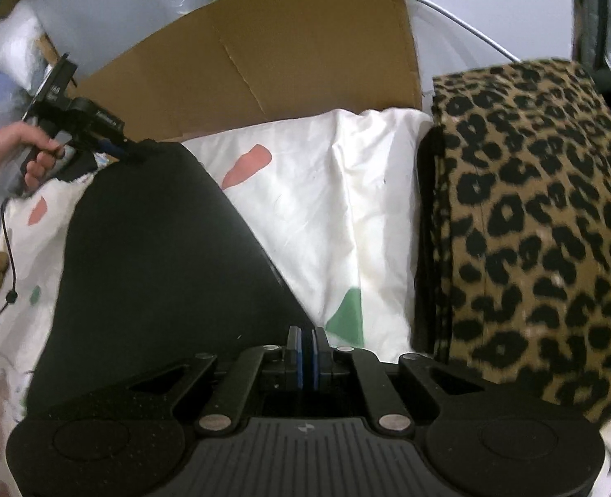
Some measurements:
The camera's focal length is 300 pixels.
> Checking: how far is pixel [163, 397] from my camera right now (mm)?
64 millimeters
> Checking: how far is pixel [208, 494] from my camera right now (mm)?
36 millimeters
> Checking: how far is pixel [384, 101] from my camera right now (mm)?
368 millimeters
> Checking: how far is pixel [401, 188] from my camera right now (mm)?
272 millimeters
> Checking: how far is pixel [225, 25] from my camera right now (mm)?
336 millimeters
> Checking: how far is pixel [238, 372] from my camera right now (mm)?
83 millimeters
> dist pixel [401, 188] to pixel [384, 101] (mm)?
171 millimeters
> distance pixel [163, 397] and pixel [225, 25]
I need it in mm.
448 millimeters
